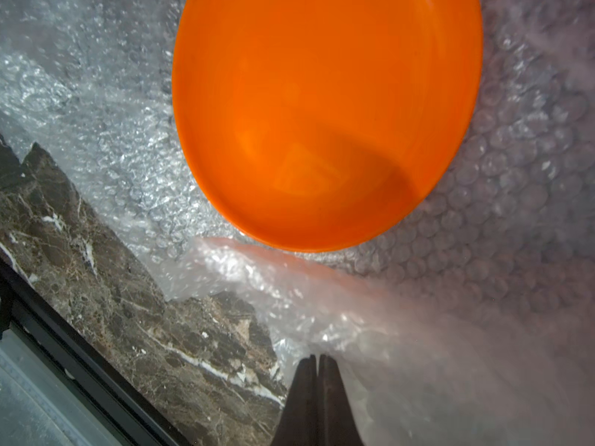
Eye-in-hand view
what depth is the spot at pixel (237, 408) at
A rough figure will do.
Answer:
19 cm
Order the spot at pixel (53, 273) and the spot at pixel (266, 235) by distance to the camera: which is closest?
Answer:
the spot at pixel (266, 235)
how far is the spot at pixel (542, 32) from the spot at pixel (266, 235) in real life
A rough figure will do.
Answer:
15 cm
